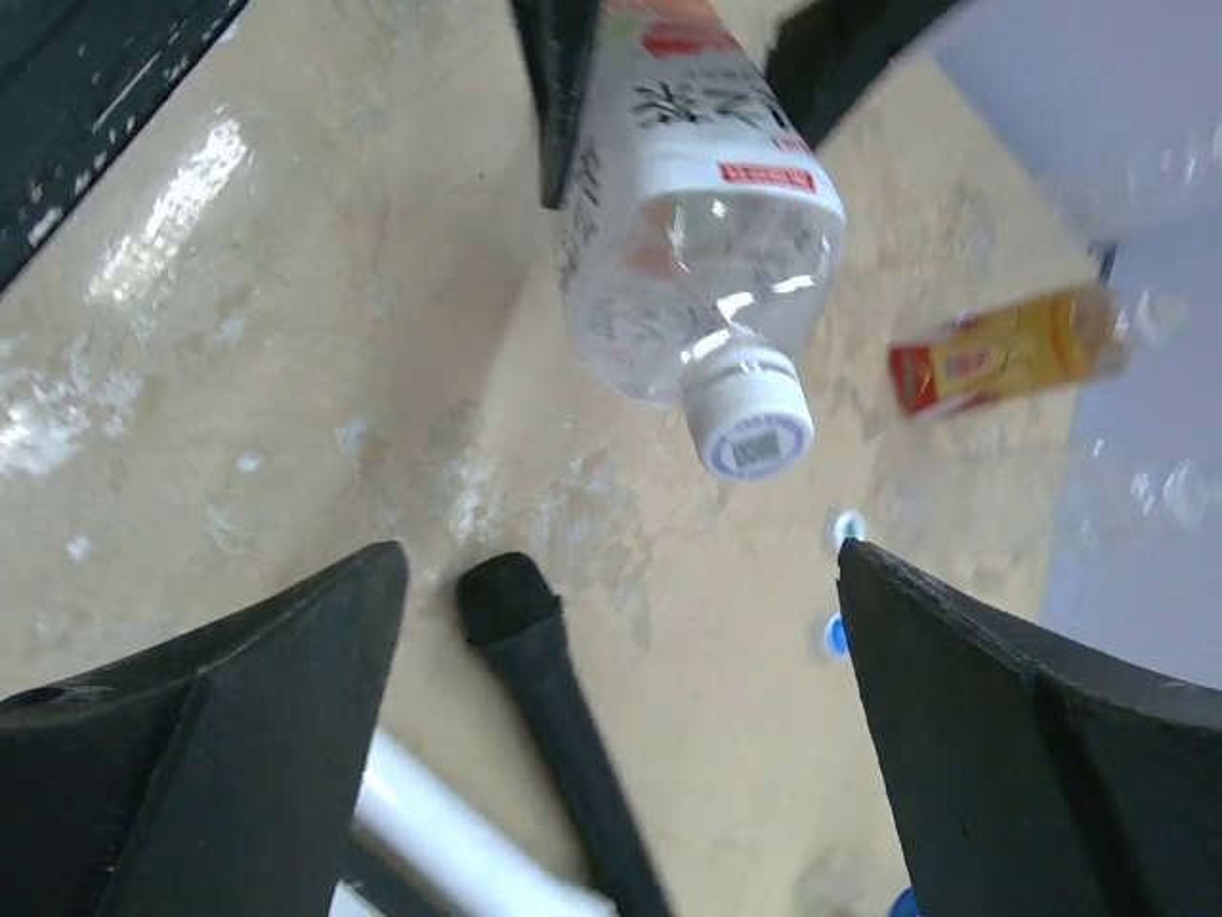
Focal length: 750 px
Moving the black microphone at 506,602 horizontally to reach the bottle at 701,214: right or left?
right
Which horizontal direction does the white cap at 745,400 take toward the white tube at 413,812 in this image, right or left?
left
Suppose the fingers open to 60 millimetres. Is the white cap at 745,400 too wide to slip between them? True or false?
false
